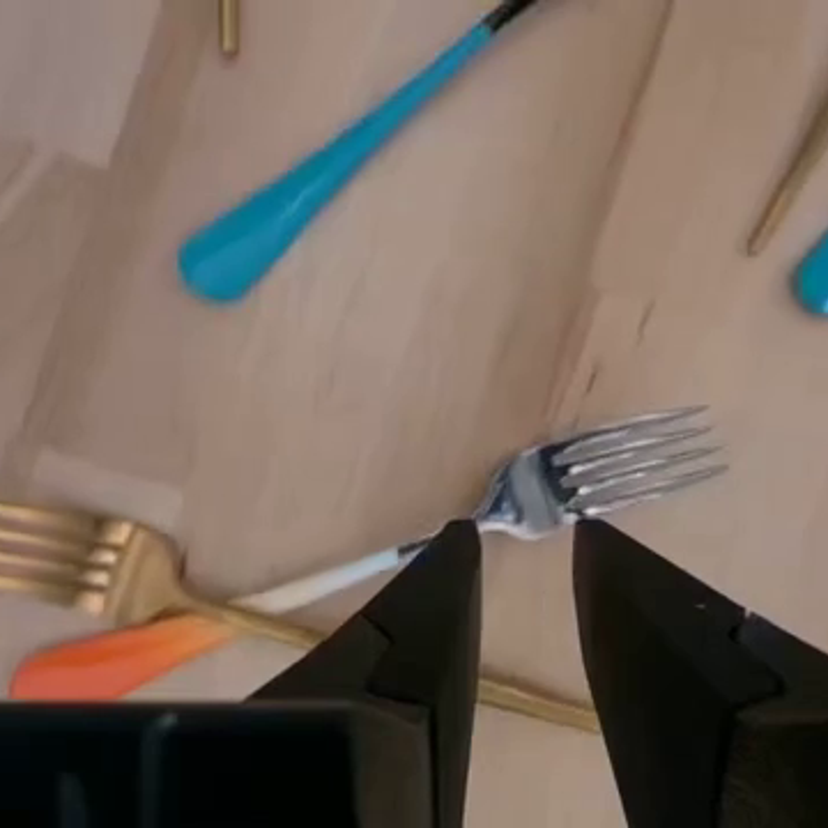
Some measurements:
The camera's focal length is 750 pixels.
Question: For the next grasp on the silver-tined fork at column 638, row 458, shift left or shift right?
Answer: right

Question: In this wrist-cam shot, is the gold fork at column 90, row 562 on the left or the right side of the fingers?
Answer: left

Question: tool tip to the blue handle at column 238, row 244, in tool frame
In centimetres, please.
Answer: left: 7.4, up: 2.8 and forward: 11.4

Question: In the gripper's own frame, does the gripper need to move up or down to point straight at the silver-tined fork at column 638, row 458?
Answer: down

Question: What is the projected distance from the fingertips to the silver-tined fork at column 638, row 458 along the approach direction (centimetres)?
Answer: 11.2

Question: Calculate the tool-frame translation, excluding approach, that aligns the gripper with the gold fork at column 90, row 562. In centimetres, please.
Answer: left: 11.4 and down: 5.3

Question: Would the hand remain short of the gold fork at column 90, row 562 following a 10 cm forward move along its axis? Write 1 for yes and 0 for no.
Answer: 0

